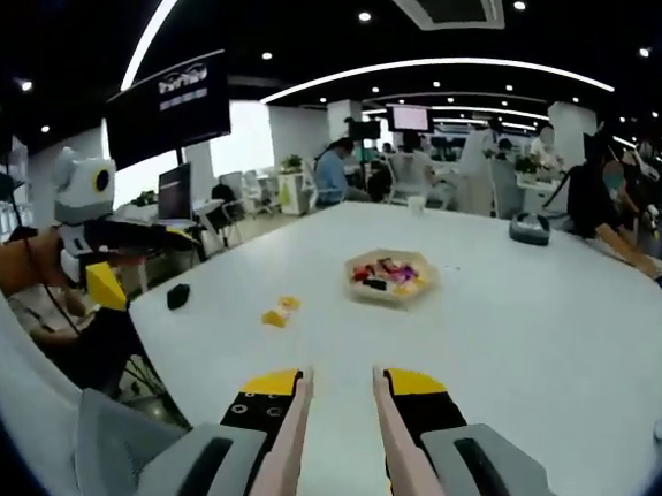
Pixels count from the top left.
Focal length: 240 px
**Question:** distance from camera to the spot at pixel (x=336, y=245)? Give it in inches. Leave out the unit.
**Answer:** 25.1

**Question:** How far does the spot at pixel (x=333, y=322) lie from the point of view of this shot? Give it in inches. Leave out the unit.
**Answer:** 15.4

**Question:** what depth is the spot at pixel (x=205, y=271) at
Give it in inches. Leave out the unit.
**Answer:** 19.9

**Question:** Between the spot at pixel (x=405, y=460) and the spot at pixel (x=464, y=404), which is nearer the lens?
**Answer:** spot at pixel (x=405, y=460)

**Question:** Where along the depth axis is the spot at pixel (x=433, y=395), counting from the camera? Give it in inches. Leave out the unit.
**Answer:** 2.8

